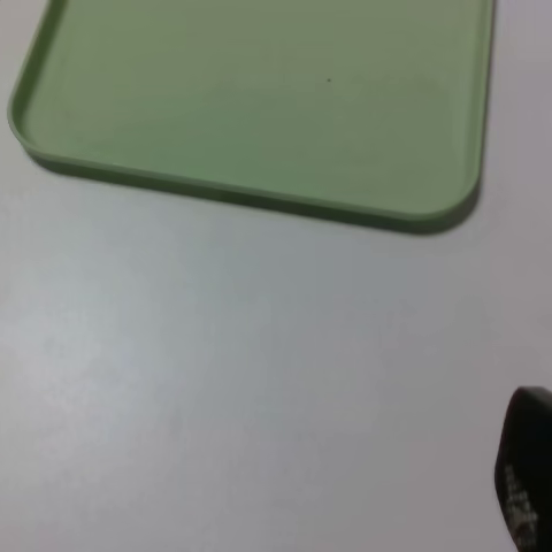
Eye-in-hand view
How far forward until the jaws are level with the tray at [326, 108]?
about 30.2 cm
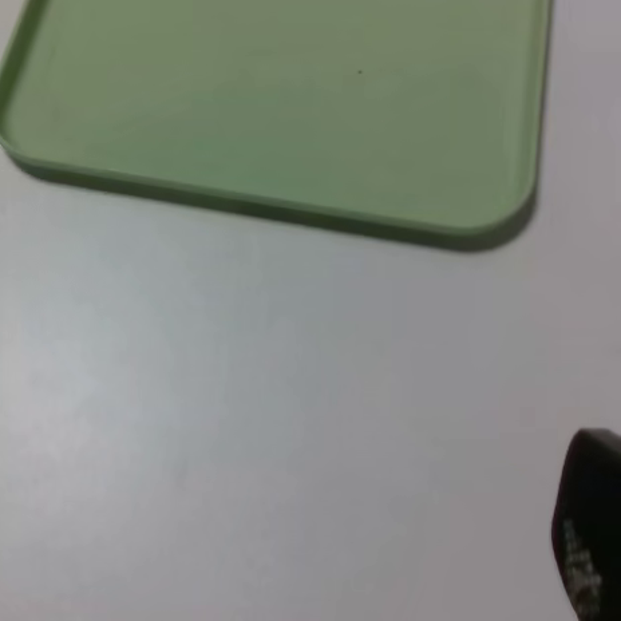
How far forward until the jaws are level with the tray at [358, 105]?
about 30.2 cm
